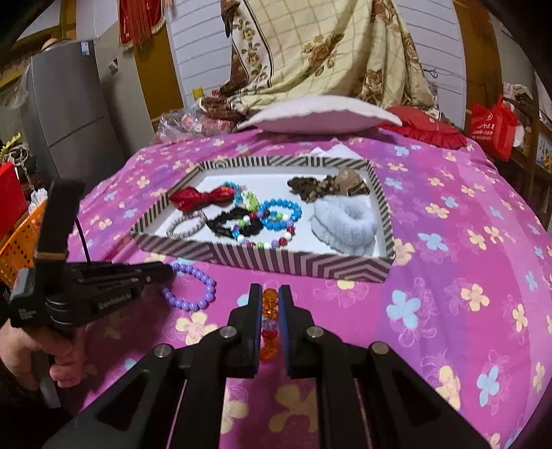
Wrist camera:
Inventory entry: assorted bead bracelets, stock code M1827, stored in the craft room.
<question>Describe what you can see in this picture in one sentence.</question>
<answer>A box with a striped rim holding colourful beaded items and fuzzy-looking pieces sits on a purple floral tablecloth, with a hand holding a black camera at the left, dark gripper-like prongs at the bottom, and a draped chair behind.</answer>
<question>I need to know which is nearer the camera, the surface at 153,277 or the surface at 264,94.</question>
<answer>The surface at 153,277.</answer>
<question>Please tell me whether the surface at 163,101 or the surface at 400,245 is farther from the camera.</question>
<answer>The surface at 163,101.</answer>
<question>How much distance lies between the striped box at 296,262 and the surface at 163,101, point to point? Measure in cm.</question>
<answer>150.9 cm.</answer>
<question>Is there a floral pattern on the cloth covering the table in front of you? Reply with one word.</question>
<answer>Yes</answer>
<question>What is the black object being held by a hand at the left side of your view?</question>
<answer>It is a black camera.</answer>
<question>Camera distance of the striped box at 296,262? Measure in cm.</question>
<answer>19.2 cm.</answer>
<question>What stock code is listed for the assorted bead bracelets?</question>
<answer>The stock code listed is M1827.</answer>
